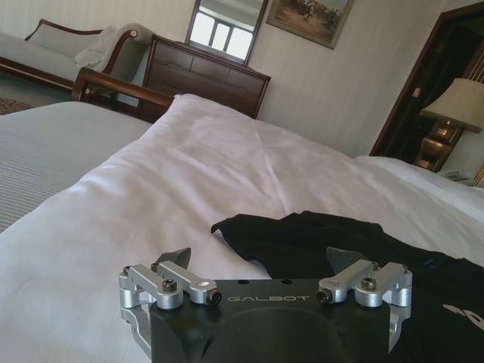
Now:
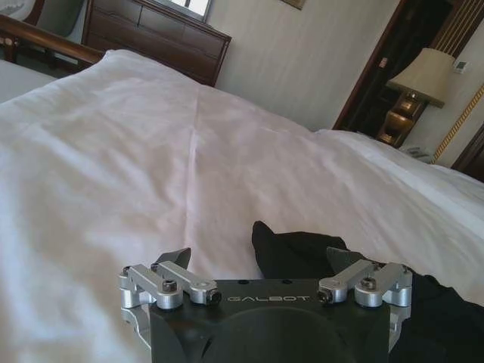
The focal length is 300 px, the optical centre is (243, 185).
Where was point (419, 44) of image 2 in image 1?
[451, 75]
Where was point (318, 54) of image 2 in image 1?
[351, 87]
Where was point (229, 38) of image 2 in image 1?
[268, 77]
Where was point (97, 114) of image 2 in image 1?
[199, 143]
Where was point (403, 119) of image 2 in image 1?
[440, 145]
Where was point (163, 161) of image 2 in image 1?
[254, 173]
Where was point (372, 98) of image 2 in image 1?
[407, 126]
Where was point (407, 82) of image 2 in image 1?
[441, 110]
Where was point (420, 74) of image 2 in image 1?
[454, 102]
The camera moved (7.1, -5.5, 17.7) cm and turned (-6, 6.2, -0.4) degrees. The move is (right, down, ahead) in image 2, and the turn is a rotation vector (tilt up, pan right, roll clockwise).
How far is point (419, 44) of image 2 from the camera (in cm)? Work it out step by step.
Same point in image 1: (451, 75)
Lens distortion: small
Corrected for the turn = (451, 75) rotated by (6, -6.2, 0.4) degrees = (415, 48)
Disparity in x = 415 - 419 = -4 px, too small to triangulate
Depth by eye: about 304.5 cm
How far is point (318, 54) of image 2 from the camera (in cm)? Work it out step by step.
Same point in image 1: (351, 87)
Lens distortion: small
Corrected for the turn = (351, 87) rotated by (6, -6.2, 0.4) degrees = (320, 55)
Disparity in x = 320 - 318 = 2 px, too small to triangulate
Depth by eye: about 318.4 cm
